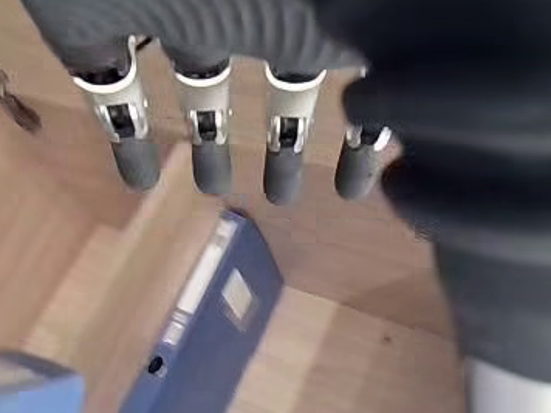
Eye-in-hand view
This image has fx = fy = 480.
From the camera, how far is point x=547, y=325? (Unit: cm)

6.2

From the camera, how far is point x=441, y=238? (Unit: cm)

6.4

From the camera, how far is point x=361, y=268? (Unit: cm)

42.7

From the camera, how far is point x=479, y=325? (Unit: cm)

6.9

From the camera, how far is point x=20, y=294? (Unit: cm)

53.6

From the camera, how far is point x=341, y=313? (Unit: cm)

50.2

